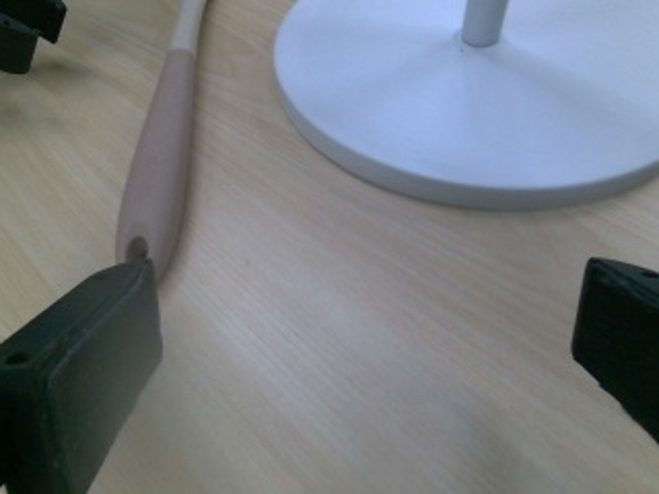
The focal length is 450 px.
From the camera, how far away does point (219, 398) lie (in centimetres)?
13.8

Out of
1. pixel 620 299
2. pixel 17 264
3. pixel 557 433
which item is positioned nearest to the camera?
pixel 620 299

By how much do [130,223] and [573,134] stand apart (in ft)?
0.580

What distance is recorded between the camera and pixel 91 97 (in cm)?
23.2

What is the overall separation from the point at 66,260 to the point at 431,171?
145mm

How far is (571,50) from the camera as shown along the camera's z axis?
0.213 metres

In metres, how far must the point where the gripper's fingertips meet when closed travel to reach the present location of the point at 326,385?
0.046

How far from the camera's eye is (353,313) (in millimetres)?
152

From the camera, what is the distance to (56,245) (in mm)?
176

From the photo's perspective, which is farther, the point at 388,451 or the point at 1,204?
the point at 1,204

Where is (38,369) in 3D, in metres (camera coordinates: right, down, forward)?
(-0.038, 0.016, 0.057)

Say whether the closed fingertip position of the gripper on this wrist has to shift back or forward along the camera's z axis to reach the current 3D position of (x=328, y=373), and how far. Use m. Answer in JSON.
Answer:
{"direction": "forward", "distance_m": 0.028}

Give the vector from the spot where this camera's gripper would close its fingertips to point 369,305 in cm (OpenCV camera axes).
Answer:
(0.6, 1.4, 4.1)

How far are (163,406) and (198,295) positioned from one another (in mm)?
39

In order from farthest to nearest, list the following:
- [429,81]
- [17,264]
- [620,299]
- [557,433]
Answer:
1. [429,81]
2. [17,264]
3. [557,433]
4. [620,299]

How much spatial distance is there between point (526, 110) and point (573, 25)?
73mm

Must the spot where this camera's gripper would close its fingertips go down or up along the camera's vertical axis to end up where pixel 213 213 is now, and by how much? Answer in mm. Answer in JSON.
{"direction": "up", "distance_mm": 20}

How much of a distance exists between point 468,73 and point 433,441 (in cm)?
16.2

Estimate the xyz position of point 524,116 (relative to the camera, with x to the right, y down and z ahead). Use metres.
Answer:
(0.082, -0.055, 0.189)

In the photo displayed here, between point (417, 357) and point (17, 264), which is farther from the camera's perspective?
point (17, 264)

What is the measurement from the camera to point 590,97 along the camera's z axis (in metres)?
0.193

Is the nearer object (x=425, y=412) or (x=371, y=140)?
(x=425, y=412)

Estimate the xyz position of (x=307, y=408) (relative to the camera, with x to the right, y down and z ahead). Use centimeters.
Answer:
(-0.7, 4.9, 13.5)

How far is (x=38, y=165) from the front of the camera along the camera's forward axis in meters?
0.204

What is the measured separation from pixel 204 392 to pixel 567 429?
0.352ft

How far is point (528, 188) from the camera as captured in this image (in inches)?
6.47

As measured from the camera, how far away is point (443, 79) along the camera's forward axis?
20.7 centimetres
